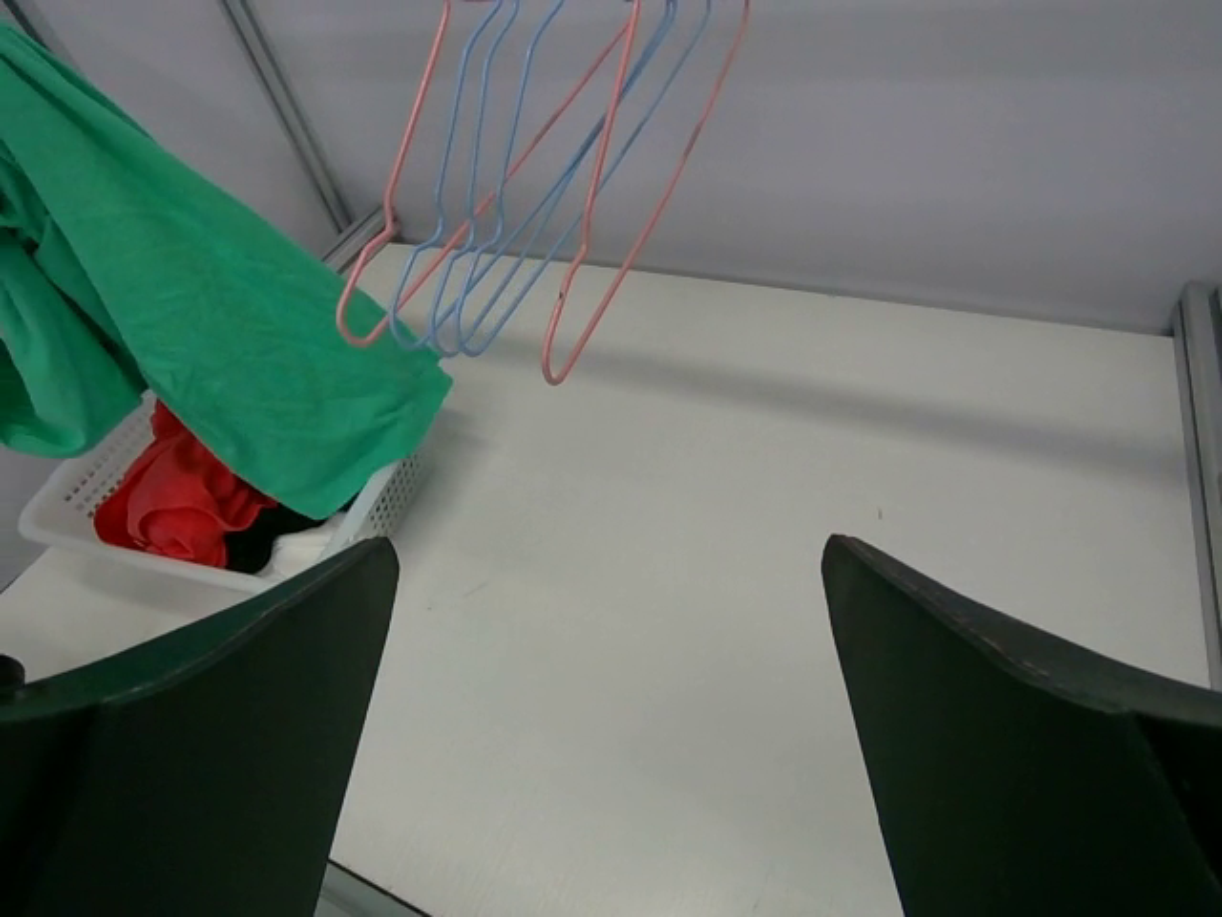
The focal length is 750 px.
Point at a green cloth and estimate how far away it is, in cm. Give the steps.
Location: (142, 281)
Opposite edges: (41, 454), (236, 201)
Span in pixels = √((236 - 41)² + (454 - 201)²) = 319 px
True span ≈ 21.3 cm
Distance = focal length · true span / span in pixels = 750 · 21.3 / 319 = 50.1 cm
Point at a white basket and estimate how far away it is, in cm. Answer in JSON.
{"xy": [58, 520], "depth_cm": 71.0}
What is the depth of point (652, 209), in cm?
89.7
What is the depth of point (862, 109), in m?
0.711
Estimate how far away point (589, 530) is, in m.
0.689
